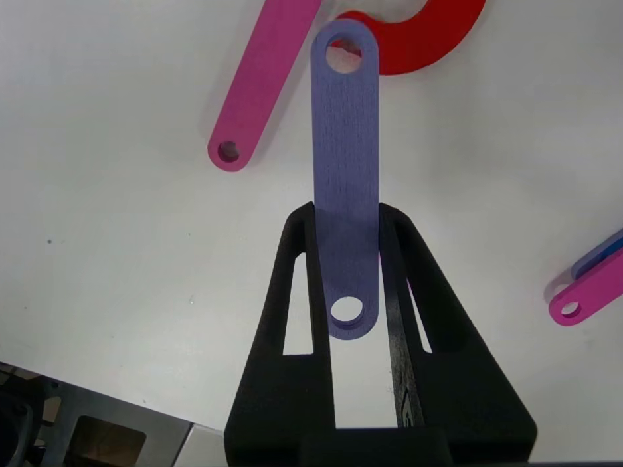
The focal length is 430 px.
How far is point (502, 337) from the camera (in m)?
0.22
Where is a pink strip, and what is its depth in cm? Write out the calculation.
Pixel: (258, 79)
Endpoints: (237, 69), (282, 89)
Size in the image = sqrt((282 - 237)^2 + (89 - 69)^2) = 49 px
True size: about 1.8 cm
Distance from the camera = focal length * true size / size in the image = 430 * 1.8 / 49 = 15.8 cm
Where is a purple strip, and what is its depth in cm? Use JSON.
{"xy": [345, 166], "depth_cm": 11.6}
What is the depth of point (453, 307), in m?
0.09
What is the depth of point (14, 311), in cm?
21.3
